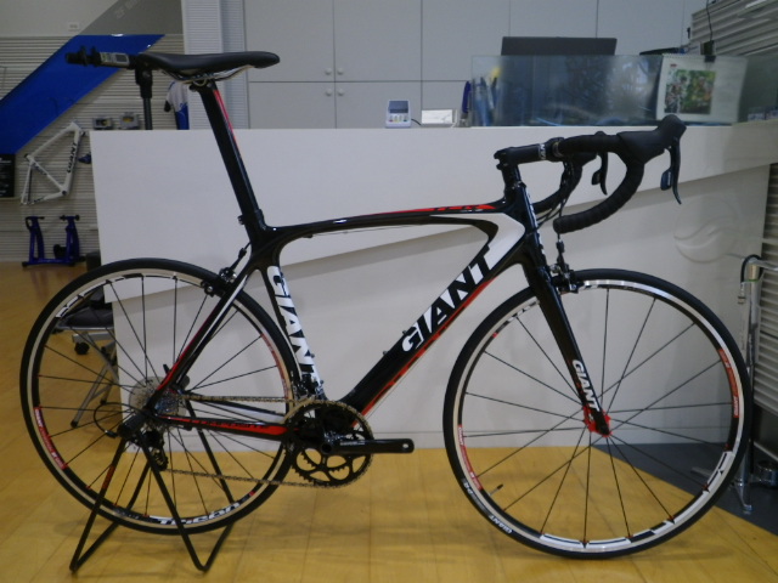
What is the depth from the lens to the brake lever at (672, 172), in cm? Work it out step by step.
Edges: (678, 139), (678, 204)
Actual size across the view ≈ 10.8 cm
Apparent size = 204 - 139 = 65 px
Focal length ≈ 630 px
Depth = focal length * actual size / apparent size = 630 * 10.8 / 65 = 104.7 cm
